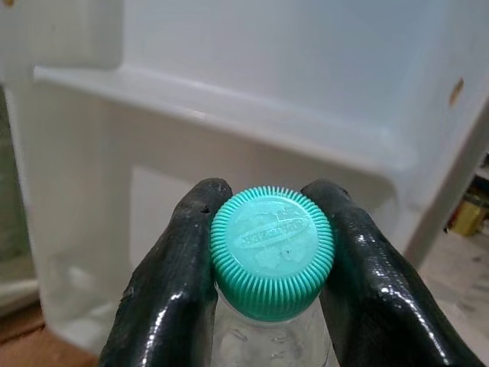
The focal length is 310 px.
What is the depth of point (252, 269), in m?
0.069
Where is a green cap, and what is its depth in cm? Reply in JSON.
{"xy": [272, 248], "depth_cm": 7.2}
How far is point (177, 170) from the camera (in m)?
0.337
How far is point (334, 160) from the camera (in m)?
0.216
